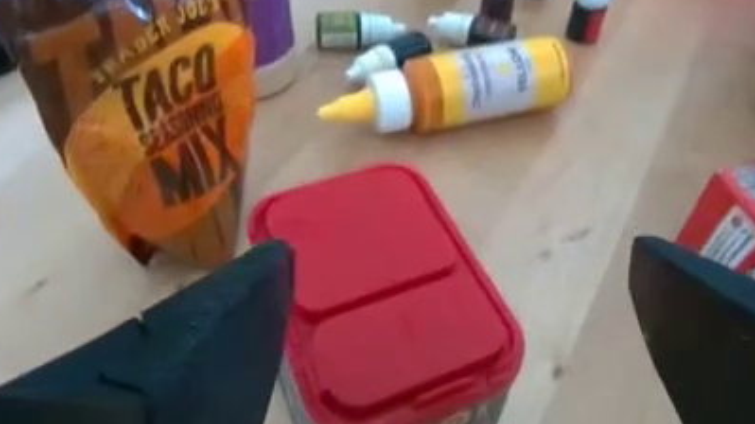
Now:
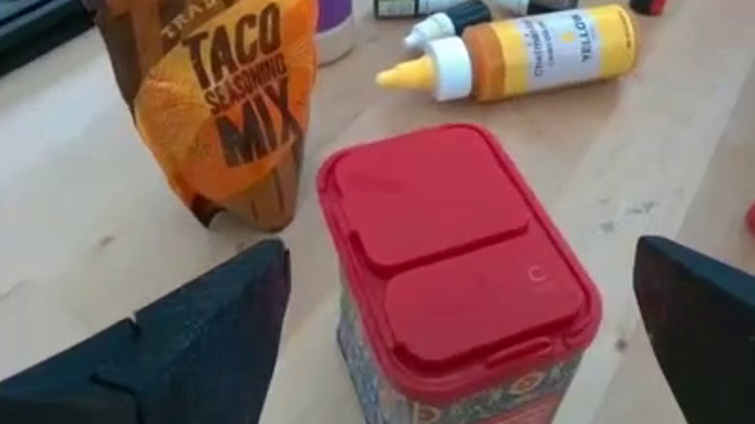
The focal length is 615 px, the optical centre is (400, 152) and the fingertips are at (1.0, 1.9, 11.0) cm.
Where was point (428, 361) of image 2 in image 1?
[355, 407]
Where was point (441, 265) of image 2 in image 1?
[369, 309]
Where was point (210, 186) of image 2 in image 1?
[147, 227]
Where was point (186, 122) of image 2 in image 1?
[119, 164]
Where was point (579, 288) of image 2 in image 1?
[503, 325]
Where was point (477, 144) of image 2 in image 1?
[406, 185]
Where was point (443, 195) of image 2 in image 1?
[370, 238]
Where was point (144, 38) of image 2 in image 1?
[72, 84]
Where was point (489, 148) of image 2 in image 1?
[418, 188]
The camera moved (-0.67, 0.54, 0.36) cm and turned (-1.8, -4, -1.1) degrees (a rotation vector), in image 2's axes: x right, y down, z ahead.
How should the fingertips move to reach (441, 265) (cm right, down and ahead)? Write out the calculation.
Same point in image 1: (369, 309)
Lens distortion: small
Corrected for the turn = (369, 309) rotated by (1.8, 4, 1.1) degrees = (409, 288)
Parallax in x = 409 - 441 = -32 px
Pixels from centre = 409 - 400 = 9 px
Depth = (focal length · move right - pixels from centre · move ahead) / parallax = (615 · (-0.67) - 9 · 0.36) / (-32) = (-412.05 - 3.24) / (-32) = -415.29 / (-32) = 13.0 cm
Right of the camera = (x - centre x) · depth / focal length = (441 - 400) · 13.0 / 615 = 0.9 cm
Down from the camera = (y - centre y) · depth / focal length = (265 - 152) · 13.0 / 615 = 2.4 cm
From the fingertips = (right, down, depth) - fingertips = (0.9, 2.4, 13.0) - (1.0, 1.9, 11.0) = (-0.1, 0.5, 2.0) cm
Between the fingers? no
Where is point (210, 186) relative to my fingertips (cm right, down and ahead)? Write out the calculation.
Same point in image 1: (147, 227)
Lens distortion: small, but the parallax is too slight for a reliable depth
Depth by eye ≈ 20.7 cm
Right of the camera = (x - centre x) · depth / focal length = (210 - 400) · 20.7 / 615 = -6.4 cm
Down from the camera = (y - centre y) · depth / focal length = (186 - 152) · 20.7 / 615 = 1.1 cm
From the fingertips = (right, down, depth) - fingertips = (-6.4, 1.1, 20.7) - (1.0, 1.9, 11.0) = (-7.4, -0.8, 9.7) cm
Between the fingers? no
